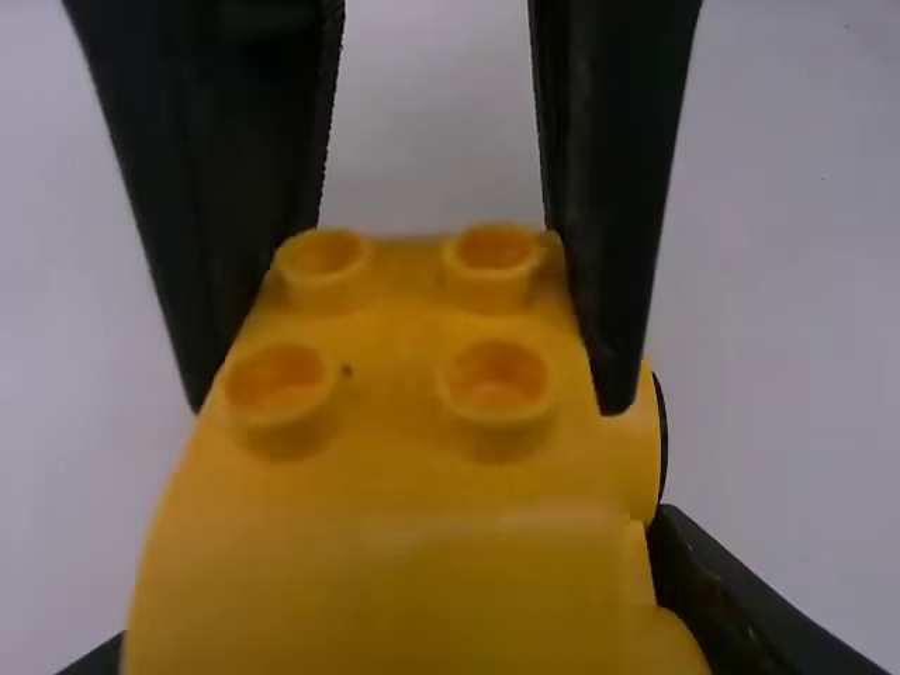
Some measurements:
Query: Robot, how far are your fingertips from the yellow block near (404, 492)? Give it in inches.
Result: 2.4
